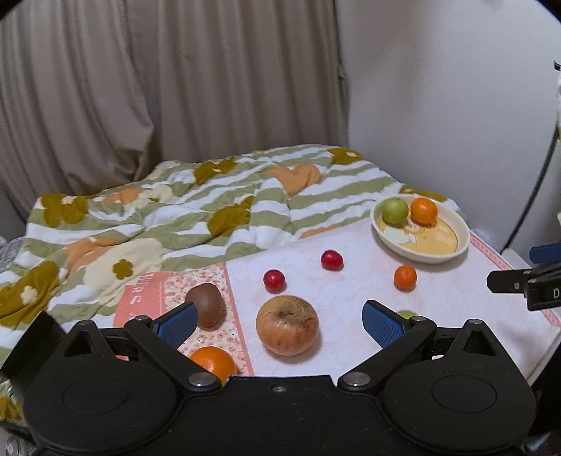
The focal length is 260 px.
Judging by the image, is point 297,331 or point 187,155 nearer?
point 297,331

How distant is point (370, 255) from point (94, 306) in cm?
73.4

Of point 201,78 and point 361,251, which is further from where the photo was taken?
point 201,78

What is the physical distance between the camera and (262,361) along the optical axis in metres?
0.296

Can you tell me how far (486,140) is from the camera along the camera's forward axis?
0.643 m

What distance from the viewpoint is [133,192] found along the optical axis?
3.313ft

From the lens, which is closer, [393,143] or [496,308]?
[496,308]

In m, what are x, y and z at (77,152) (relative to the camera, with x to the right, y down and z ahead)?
(-1.047, -0.478, 0.988)

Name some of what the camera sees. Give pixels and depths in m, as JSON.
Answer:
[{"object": "old apple", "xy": [288, 325], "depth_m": 0.267}]

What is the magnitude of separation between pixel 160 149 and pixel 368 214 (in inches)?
44.95

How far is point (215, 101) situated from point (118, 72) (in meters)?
0.563

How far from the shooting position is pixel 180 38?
951 millimetres

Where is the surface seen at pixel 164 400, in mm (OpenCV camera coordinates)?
(-27, 37, 50)

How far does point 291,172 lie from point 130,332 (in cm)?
103.2

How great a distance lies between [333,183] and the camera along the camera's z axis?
1.012m

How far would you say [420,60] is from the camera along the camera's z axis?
754 mm

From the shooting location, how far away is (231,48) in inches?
42.12

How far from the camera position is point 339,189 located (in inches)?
38.49
